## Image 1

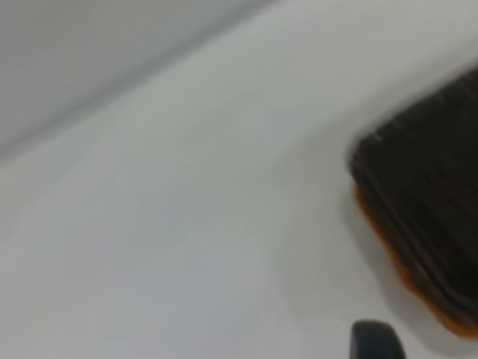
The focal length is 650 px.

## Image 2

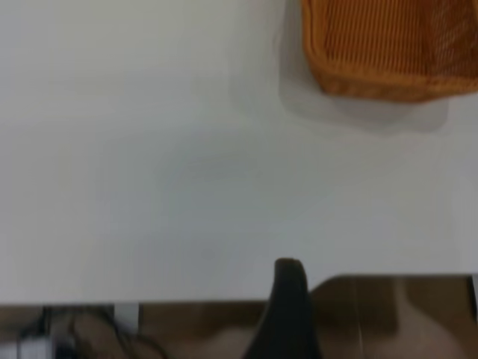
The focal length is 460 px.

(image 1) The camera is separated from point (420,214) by twenty-two inches.
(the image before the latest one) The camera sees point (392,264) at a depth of twenty-six inches.
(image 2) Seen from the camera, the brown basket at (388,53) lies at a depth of twenty-two inches.
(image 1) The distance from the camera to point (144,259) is twenty-eight inches.
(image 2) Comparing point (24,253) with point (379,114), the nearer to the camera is point (24,253).
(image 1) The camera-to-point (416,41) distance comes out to thirty inches.
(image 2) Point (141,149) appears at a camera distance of twenty inches.
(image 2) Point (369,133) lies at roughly twenty-one inches from the camera.
